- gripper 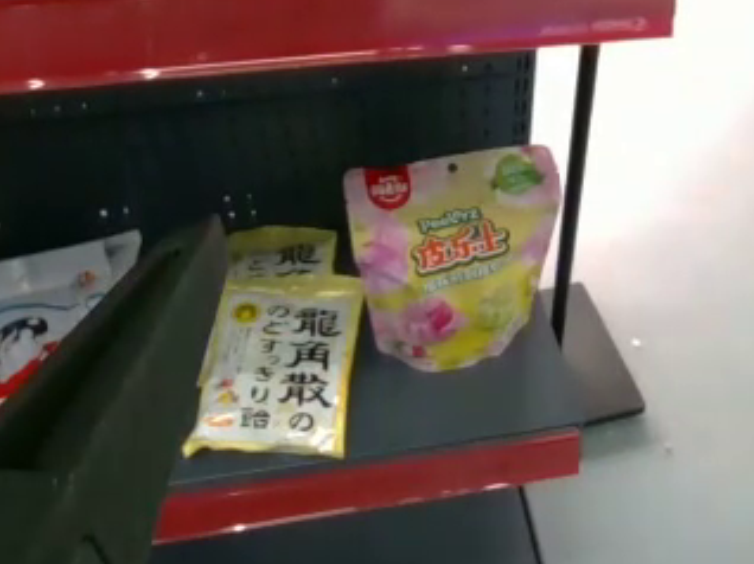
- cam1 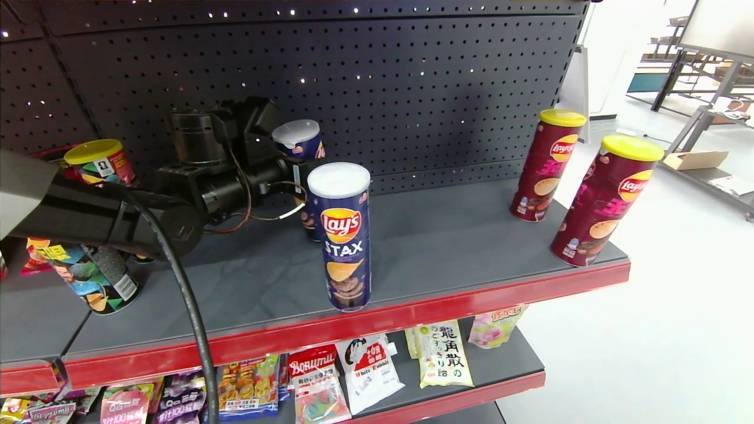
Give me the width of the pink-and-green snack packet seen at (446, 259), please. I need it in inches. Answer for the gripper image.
6.5 inches
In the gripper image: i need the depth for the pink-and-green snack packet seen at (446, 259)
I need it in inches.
25.5 inches
